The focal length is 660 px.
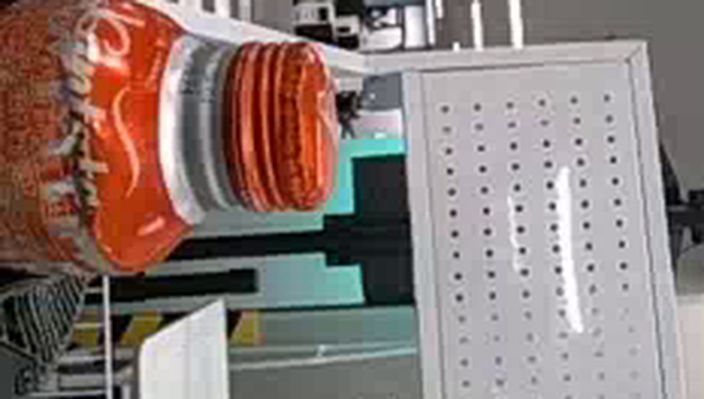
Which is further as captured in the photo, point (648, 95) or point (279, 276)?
point (279, 276)

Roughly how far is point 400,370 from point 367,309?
211 mm

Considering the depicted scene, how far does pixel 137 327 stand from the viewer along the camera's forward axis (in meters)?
2.129

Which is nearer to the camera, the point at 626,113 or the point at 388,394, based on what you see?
the point at 626,113

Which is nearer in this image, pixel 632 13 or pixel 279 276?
pixel 279 276

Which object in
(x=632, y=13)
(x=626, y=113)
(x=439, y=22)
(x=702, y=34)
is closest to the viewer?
(x=626, y=113)

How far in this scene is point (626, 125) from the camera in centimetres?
50.5

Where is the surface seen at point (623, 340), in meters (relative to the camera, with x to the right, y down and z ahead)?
(0.202, 0.104, 0.506)

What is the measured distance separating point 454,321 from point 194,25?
291mm

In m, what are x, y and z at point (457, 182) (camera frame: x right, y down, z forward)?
(0.081, -0.014, 0.508)

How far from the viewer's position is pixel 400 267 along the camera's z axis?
1465 mm

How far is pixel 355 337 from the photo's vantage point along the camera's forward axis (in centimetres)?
216.4

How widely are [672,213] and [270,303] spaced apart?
128.9 cm

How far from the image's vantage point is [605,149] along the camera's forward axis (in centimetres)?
50.6

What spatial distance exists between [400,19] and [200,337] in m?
6.680

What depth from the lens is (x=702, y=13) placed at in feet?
9.753

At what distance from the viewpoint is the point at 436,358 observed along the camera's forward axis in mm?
508

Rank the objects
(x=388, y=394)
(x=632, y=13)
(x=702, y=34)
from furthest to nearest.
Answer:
(x=632, y=13) → (x=702, y=34) → (x=388, y=394)

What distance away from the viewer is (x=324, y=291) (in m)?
2.199

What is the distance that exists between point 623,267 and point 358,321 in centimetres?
170.4

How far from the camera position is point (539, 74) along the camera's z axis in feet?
1.664

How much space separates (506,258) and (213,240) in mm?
995

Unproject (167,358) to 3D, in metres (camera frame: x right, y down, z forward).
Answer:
(-0.354, 0.302, 1.272)
